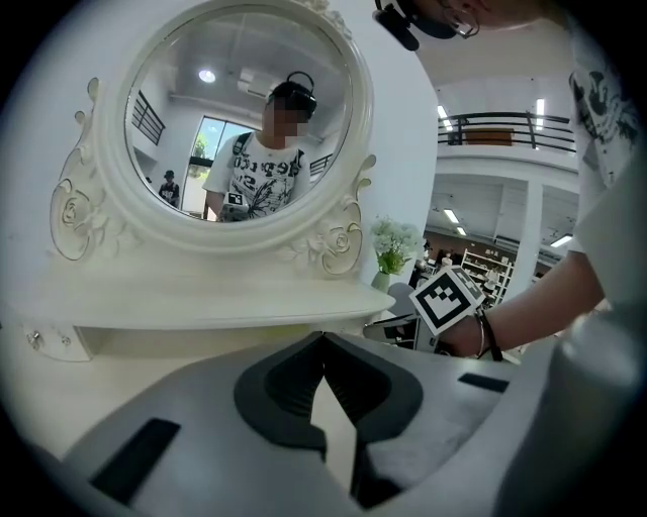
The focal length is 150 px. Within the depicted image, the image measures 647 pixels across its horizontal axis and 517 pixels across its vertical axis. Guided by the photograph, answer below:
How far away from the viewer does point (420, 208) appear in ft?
2.121

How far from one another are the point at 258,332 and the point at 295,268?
0.463ft

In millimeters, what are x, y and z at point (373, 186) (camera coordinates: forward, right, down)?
(395, 139, -204)

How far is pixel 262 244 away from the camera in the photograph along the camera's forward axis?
248 millimetres

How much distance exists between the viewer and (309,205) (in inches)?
10.74

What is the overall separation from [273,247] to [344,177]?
0.202 m

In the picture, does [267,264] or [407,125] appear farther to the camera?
[407,125]

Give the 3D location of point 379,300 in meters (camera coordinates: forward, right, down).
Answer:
(0.326, 0.125, 0.094)

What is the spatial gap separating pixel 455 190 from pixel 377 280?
3.784 meters

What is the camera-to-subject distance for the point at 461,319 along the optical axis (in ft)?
0.451

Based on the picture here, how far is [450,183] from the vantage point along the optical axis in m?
2.351

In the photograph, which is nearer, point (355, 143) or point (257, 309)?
point (257, 309)

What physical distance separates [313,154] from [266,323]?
1.071 feet

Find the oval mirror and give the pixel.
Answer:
(239, 111)

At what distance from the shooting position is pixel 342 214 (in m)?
0.327

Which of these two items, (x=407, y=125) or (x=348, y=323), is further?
(x=407, y=125)

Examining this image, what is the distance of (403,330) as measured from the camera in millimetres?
218

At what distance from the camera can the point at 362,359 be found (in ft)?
0.214
